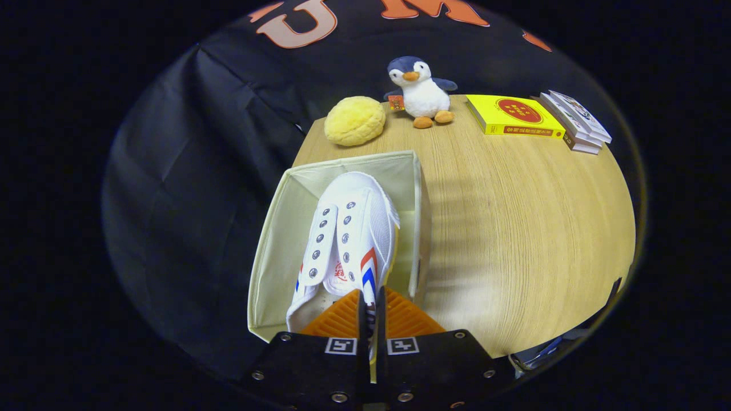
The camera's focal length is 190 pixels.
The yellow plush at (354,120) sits 39.0 centimetres from the camera.
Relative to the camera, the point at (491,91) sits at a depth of 42.9 centimetres.
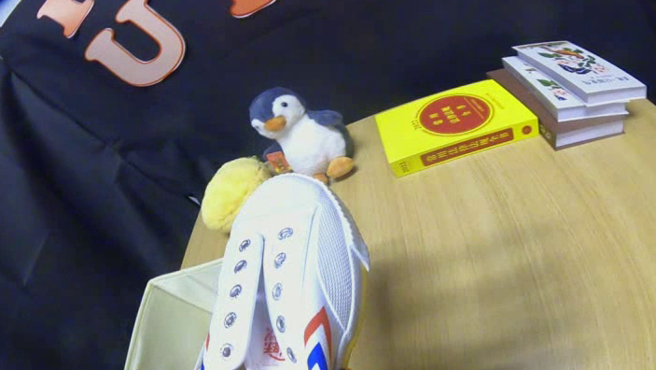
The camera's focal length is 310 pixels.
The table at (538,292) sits 26.6 centimetres from the camera.
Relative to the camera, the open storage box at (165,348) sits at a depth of 33.3 centimetres.
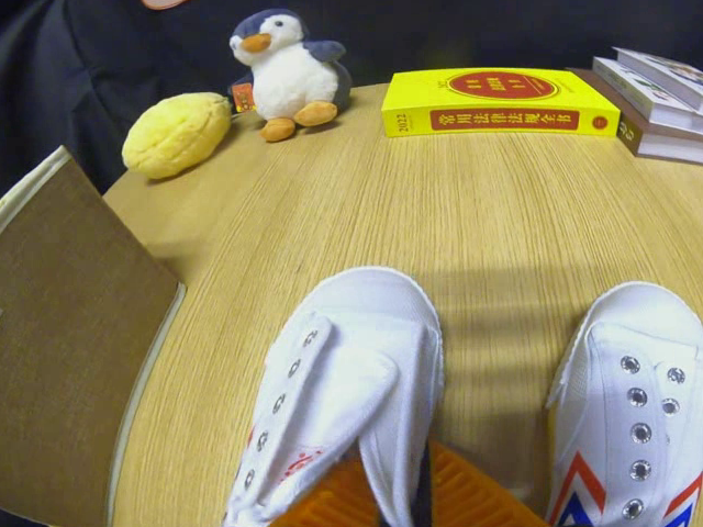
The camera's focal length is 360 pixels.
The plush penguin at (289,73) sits 40.1 centimetres from the camera.
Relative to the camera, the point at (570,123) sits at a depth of 31.6 centimetres.
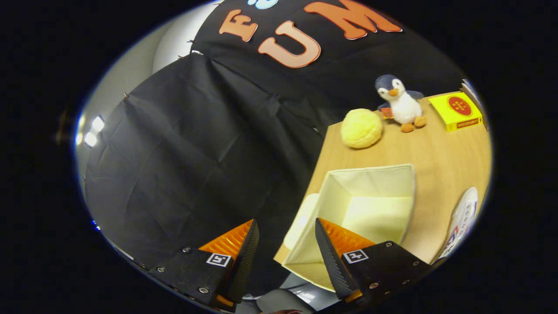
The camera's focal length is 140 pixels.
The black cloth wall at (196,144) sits 68.0 centimetres from the camera.
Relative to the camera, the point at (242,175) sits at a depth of 81.8 centimetres.
